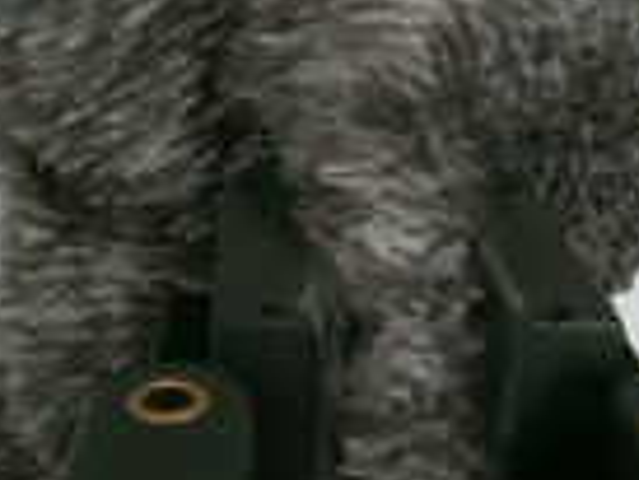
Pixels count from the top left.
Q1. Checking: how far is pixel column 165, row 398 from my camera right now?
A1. ~7 cm

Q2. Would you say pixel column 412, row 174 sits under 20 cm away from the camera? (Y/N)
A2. Y

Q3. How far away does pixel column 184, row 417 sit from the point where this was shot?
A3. ~7 cm

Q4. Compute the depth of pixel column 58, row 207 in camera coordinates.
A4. ~10 cm

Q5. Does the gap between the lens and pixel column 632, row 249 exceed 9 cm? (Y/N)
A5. Y

